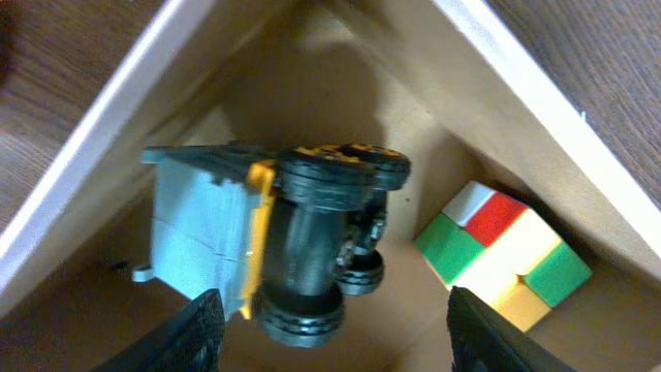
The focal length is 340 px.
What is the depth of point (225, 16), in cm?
9.4
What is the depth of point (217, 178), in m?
0.095
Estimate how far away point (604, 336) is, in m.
0.133
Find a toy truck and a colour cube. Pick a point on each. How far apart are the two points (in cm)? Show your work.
Toy truck: at (279, 243), depth: about 10.7 cm
Colour cube: at (503, 258), depth: about 14.6 cm
Difference across the image: about 9.3 cm
Depth difference = 14.6 - 10.7 = 3.9 cm
Total distance = sqrt(difference across the image^2 + depth difference^2) = sqrt(9.3^2 + 3.9^2) = 10.1 cm
